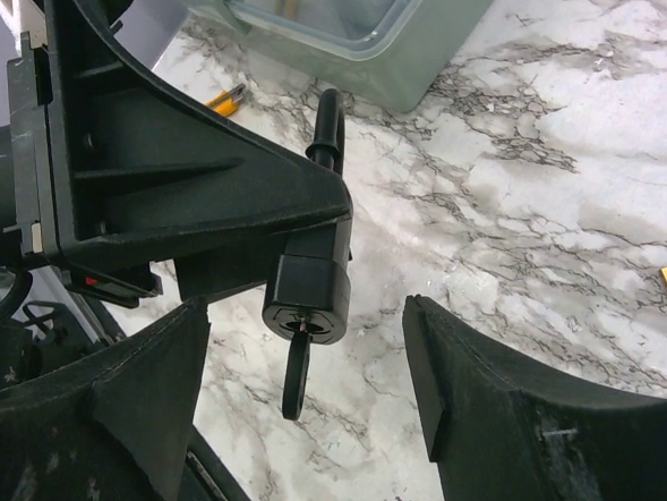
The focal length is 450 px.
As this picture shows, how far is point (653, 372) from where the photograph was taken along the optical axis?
0.287 meters

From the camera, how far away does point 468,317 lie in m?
0.345

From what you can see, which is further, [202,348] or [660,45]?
[660,45]

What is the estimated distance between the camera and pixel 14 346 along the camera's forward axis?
417 millimetres

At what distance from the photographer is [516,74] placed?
1.255ft

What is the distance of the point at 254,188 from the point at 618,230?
0.290 meters

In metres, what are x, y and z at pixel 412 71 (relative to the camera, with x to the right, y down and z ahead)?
(0.066, -0.148, 0.368)

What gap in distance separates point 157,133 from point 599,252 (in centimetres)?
30.7

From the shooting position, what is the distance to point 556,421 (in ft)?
0.173

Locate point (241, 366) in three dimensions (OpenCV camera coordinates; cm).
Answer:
(-8.8, 11.1, 42.3)

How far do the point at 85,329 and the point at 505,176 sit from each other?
49.7cm

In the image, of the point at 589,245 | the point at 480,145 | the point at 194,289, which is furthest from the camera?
the point at 480,145

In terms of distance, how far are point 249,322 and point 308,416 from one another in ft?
0.353

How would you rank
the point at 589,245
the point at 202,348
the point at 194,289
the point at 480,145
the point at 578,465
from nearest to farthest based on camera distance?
the point at 578,465, the point at 202,348, the point at 194,289, the point at 589,245, the point at 480,145

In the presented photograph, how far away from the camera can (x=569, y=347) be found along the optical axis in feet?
1.019

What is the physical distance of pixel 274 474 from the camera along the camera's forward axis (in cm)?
37.9

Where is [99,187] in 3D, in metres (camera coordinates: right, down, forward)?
(-0.070, -0.019, 0.130)

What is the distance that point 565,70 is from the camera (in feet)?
1.199

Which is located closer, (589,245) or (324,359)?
(589,245)

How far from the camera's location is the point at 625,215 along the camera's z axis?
1.043 ft

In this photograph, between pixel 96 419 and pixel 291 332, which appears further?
pixel 291 332

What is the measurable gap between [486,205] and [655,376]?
0.163m

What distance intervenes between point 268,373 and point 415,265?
0.544 feet
